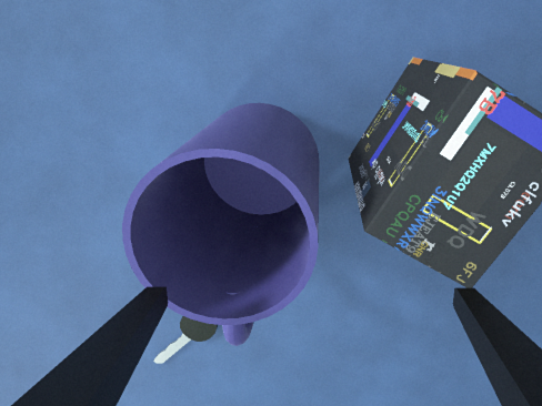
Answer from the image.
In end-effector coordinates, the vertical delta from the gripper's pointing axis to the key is 4.2 inches down.
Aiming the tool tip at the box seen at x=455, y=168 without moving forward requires 2.0 inches right and 1.8 inches up.
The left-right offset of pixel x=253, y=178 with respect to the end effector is 1.4 inches left.
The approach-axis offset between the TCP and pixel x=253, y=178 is 4.2 inches.
